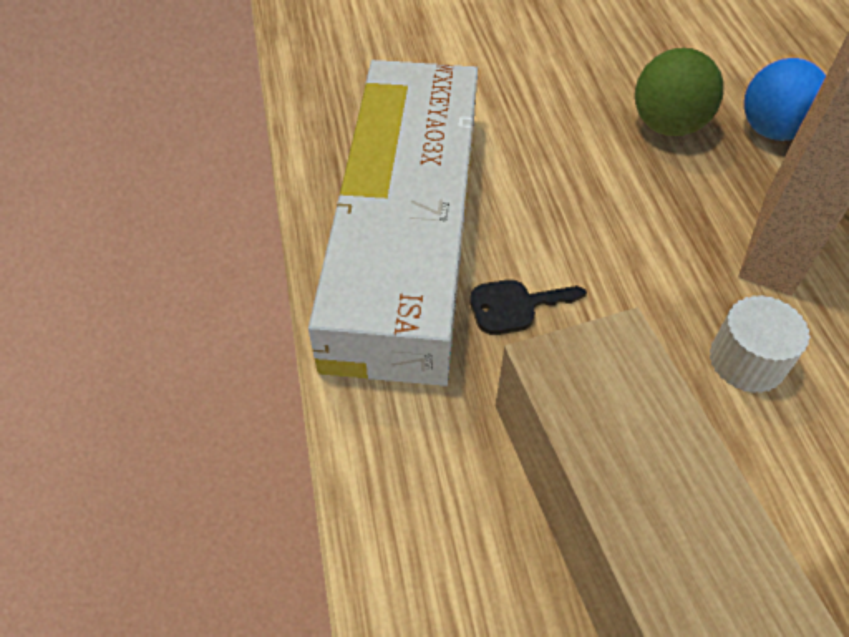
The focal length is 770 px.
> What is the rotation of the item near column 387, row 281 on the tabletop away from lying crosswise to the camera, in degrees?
84
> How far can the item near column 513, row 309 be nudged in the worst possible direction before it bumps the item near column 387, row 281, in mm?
6
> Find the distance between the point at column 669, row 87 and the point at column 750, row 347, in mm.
143
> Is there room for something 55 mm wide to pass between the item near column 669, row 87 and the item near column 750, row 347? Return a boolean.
True
